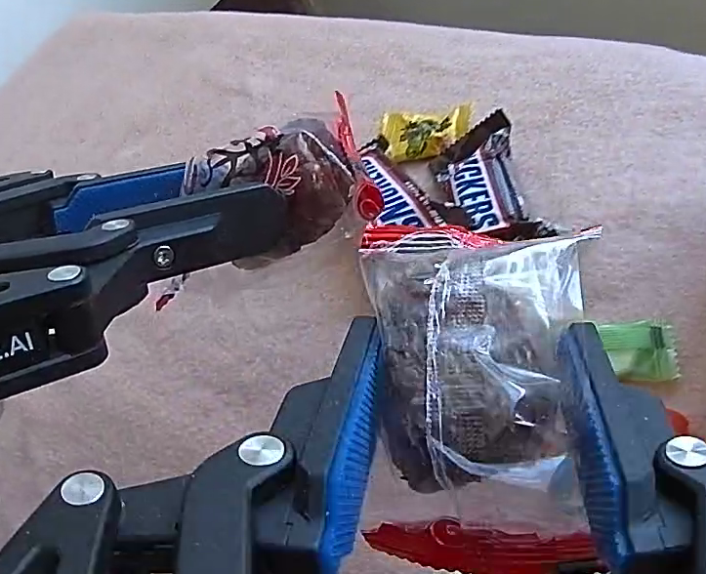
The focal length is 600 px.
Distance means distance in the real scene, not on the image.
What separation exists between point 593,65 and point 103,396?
28.5cm

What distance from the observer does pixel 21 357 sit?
96 millimetres

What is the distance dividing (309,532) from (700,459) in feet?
0.177

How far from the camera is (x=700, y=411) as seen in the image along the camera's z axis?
17.4 cm

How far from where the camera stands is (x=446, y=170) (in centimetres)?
25.5

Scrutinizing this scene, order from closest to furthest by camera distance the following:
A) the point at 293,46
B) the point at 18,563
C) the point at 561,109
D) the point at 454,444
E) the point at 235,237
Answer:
the point at 18,563 → the point at 454,444 → the point at 235,237 → the point at 561,109 → the point at 293,46

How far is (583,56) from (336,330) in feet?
0.608

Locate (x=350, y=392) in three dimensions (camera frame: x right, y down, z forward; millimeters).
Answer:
(-1, 17, 97)

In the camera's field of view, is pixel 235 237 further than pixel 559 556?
Yes

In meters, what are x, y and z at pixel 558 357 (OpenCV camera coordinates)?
(0.034, 0.013, 0.098)

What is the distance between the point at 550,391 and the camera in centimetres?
9.5

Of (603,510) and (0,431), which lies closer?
(603,510)

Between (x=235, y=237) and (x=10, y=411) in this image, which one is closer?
(x=235, y=237)

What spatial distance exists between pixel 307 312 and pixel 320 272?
1.9 cm

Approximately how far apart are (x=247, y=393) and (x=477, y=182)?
0.125m

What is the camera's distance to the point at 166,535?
0.245ft

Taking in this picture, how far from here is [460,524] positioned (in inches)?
4.25

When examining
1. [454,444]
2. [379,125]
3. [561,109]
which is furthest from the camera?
[379,125]

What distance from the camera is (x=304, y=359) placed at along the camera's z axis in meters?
0.238

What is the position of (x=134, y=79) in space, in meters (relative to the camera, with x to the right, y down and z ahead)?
(-0.164, -0.142, 0.400)

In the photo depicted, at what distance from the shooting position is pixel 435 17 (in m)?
0.771

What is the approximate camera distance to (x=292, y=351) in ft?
0.796

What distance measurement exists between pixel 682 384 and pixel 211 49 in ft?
1.162
